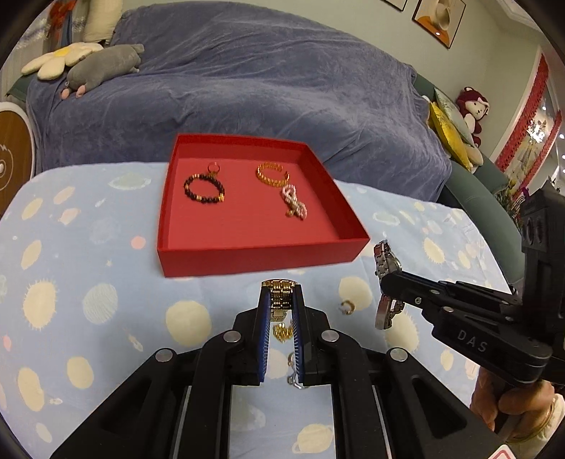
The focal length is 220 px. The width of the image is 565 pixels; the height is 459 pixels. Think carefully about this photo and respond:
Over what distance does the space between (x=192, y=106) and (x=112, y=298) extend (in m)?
0.70

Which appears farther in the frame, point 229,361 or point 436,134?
point 436,134

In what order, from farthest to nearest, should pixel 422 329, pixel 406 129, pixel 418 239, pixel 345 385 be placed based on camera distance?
pixel 406 129 > pixel 418 239 > pixel 422 329 > pixel 345 385

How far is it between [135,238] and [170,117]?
62.1 centimetres

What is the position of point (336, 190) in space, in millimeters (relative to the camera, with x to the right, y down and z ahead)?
(81, -59, 327)

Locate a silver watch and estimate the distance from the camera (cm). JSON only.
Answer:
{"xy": [385, 265], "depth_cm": 16.8}

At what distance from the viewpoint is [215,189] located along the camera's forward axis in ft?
1.06

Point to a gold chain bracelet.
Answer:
[272, 174]

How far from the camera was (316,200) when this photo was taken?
37.0 centimetres

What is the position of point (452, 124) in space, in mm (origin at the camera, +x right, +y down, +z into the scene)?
(1202, -764, 1107)

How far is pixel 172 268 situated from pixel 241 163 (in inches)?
9.77

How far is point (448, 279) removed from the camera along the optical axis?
1.097 ft

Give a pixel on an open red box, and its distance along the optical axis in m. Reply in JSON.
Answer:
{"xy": [253, 263], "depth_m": 0.228}

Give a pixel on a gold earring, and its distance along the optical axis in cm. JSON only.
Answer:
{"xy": [347, 308], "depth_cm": 24.5}

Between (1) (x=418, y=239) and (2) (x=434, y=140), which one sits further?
(2) (x=434, y=140)

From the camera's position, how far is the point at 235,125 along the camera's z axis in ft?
2.36

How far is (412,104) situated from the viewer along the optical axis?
116.6cm

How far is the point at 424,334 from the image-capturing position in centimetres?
24.1

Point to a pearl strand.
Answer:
[294, 202]

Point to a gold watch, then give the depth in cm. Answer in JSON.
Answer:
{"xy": [281, 297], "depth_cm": 11.9}

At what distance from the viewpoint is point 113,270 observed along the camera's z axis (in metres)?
0.19

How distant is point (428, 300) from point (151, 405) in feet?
0.51

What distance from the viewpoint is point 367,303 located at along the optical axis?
0.26m
